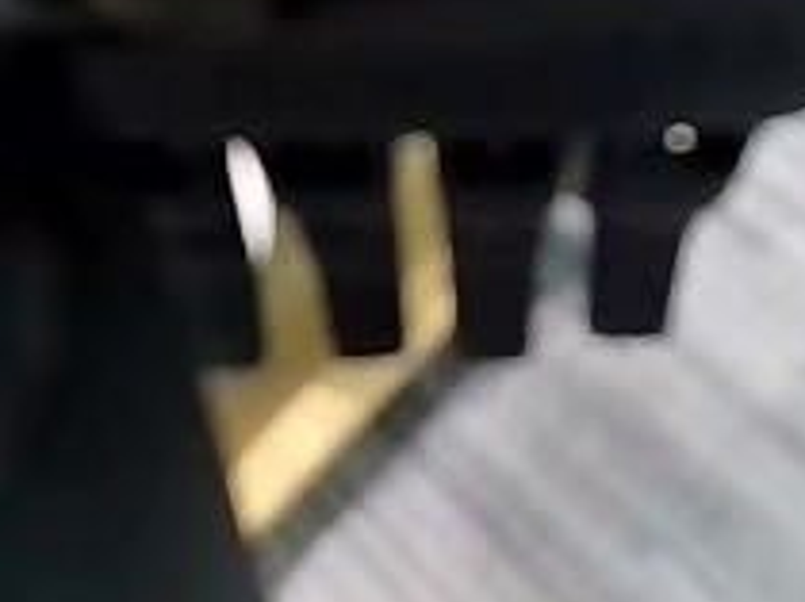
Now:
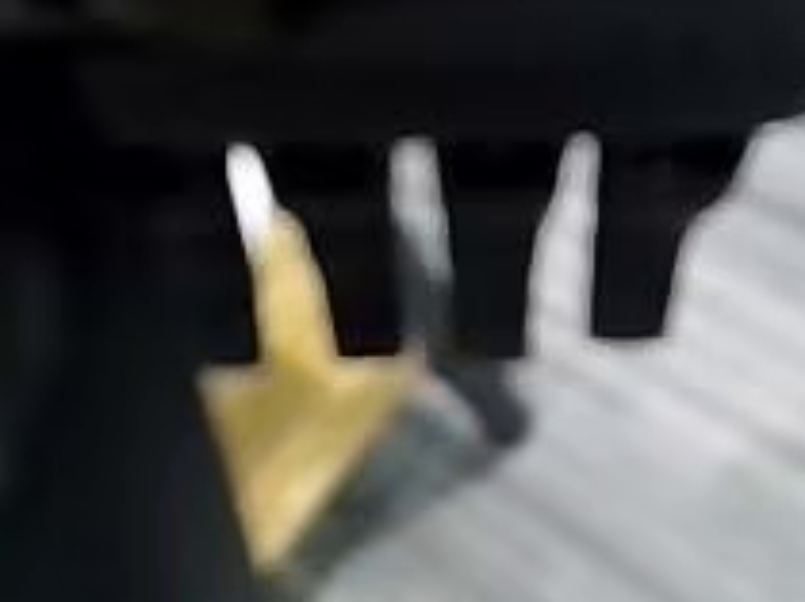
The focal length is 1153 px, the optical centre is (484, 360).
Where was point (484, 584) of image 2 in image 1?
[604, 401]
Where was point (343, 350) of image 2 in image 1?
on the gripper
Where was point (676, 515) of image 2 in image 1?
[797, 354]
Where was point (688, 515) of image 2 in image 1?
out of view
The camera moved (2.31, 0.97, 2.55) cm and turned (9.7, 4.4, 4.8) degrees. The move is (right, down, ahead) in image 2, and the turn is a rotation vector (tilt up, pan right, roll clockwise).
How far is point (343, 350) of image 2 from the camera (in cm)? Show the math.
Match in image 1: it moves with the camera, so can't triangulate
Depth by eye ~ 13.5 cm
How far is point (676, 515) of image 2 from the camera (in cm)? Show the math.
Match in image 1: (797, 354)
Lens distortion: small
Corrected for the turn = (797, 354) rotated by (-9.7, -4.4, -4.8) degrees = (713, 527)
Disparity in x = 713 - 676 = 37 px
Pixels from centre = 713 - 484 = 229 px
Depth = (focal length * move right - pixels from centre * move ahead) / disparity = (1153 * 2.31 - 229 * 2.55) / 37 = (2663.43 - 583.95) / 37 = 2079.48 / 37 = 56.2 cm
